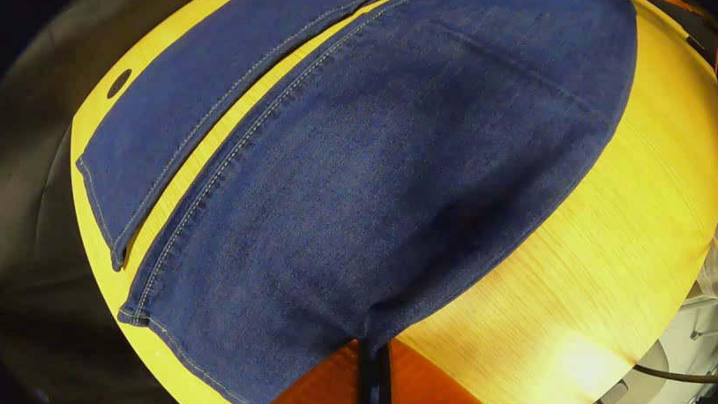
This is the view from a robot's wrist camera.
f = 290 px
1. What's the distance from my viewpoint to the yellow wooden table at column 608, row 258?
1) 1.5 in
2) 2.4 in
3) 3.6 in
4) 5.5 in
3
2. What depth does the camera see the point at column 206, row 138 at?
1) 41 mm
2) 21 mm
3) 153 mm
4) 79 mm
3
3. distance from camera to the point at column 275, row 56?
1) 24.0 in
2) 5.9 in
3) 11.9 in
2
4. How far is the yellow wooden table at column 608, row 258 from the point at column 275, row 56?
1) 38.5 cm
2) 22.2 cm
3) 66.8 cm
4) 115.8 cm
2
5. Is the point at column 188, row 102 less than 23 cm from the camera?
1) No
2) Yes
2
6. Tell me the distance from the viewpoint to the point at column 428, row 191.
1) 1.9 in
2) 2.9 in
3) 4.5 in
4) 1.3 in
3
